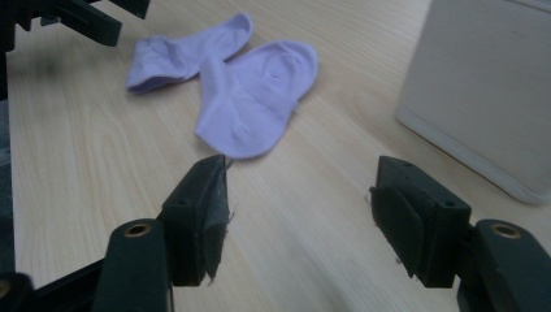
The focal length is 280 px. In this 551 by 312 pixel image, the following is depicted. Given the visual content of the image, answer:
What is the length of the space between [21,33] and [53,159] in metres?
0.245

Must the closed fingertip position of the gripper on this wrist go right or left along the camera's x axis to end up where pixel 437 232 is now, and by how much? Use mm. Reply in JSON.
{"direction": "right", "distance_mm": 30}

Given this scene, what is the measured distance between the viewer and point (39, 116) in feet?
0.788

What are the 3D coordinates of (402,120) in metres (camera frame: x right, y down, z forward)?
(0.094, -0.026, 0.209)

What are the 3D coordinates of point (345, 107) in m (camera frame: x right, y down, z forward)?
(0.056, -0.039, 0.227)

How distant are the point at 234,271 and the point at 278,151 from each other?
86 mm

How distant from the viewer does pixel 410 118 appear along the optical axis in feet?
0.667

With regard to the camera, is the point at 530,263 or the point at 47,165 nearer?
the point at 530,263

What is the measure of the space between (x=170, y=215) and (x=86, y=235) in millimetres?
139

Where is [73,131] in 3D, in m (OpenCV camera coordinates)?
(-0.162, -0.019, 0.226)

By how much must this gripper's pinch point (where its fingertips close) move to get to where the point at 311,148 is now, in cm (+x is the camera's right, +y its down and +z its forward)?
(1.7, -1.2, 8.9)

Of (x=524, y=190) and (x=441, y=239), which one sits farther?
(x=524, y=190)

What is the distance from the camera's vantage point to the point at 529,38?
127mm

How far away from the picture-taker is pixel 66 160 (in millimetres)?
206

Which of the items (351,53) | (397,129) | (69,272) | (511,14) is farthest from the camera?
(351,53)

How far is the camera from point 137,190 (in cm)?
18.6

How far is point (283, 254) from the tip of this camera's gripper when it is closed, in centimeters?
6.3

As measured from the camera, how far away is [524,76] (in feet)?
0.443

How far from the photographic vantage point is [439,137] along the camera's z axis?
190 mm

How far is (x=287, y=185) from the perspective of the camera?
182 millimetres

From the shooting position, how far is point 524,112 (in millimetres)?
142

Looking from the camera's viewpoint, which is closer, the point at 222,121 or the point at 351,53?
the point at 222,121

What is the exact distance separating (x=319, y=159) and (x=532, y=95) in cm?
11.6

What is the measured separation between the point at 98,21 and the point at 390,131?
241 mm

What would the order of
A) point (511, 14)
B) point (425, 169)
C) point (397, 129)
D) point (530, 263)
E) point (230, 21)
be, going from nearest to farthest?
point (530, 263)
point (511, 14)
point (425, 169)
point (397, 129)
point (230, 21)

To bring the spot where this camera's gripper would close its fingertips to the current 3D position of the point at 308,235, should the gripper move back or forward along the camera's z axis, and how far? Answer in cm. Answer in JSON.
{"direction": "forward", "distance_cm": 4.7}

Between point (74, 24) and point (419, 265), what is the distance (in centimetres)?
27.8
